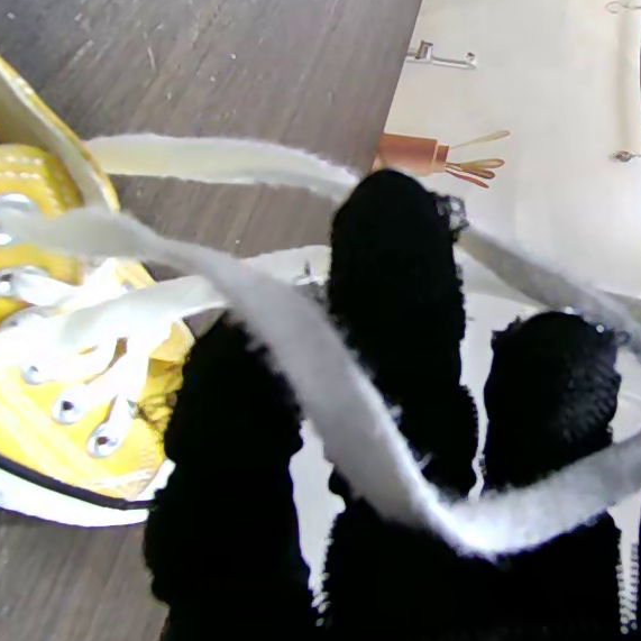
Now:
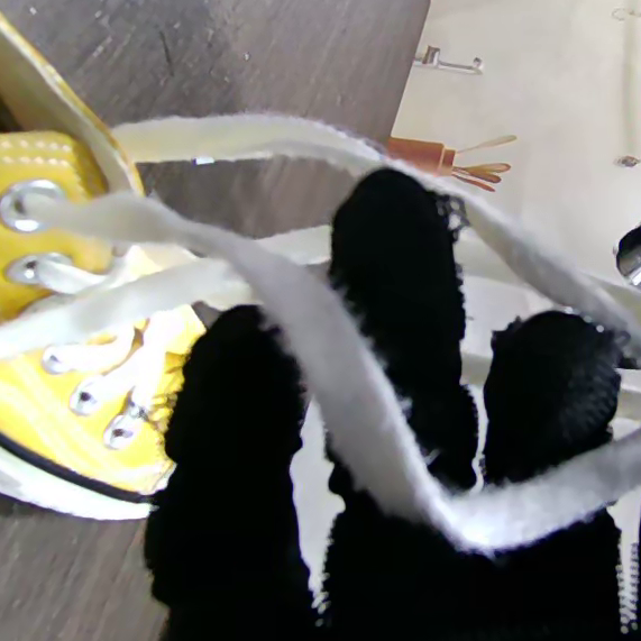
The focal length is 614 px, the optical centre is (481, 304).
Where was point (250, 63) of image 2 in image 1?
[237, 63]
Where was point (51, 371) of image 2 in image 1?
[31, 381]
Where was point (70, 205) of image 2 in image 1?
[42, 219]
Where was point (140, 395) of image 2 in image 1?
[123, 404]
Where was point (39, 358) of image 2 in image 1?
[19, 369]
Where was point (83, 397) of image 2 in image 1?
[65, 407]
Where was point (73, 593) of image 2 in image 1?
[63, 598]
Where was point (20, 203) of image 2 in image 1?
out of view
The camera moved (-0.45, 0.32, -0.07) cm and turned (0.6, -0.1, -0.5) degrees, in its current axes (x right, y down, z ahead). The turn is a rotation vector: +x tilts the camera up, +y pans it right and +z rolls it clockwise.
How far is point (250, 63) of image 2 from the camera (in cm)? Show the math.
Match in image 1: (237, 63)
Lens distortion: small
With the camera's turn undone = (237, 63) rotated by (-0.6, 0.1, 0.5) degrees = (241, 68)
Shift in x = 241 - 250 = -9 px, too small to triangulate
Estimated depth ≈ 36.2 cm
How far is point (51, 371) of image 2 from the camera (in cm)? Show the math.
Match in image 1: (31, 381)
Lens distortion: small
With the camera's turn undone = (31, 381) rotated by (-0.6, 0.1, 0.5) degrees = (31, 384)
Shift in x = 31 - 51 = -20 px
Pixels from centre = 31 - 481 = -450 px
Depth = (focal length · move right - pixels from centre · move ahead) / shift = (614 · (-0.45) - (-450) · (-0.07)) / (-20) = (-276.3 - 31.5) / (-20) = -307.8 / (-20) = 15.4 cm
